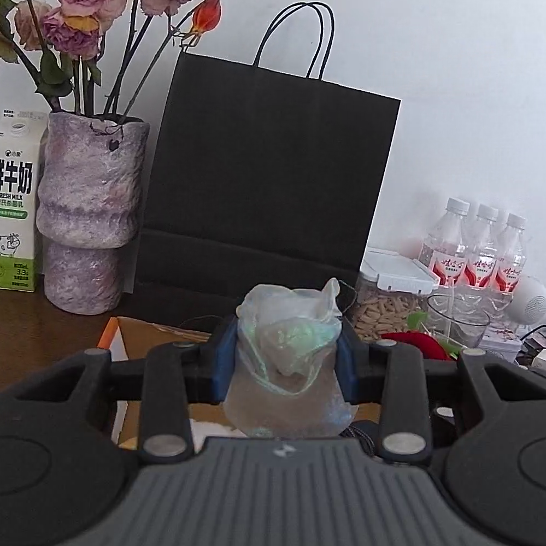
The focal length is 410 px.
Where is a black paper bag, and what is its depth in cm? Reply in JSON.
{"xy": [268, 188], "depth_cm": 44.5}
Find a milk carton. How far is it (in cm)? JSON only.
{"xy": [12, 204], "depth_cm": 42.5}
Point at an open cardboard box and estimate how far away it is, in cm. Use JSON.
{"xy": [136, 335], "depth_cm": 35.4}
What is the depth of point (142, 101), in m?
0.50
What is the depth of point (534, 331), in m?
0.66
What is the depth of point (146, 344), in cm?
35.8
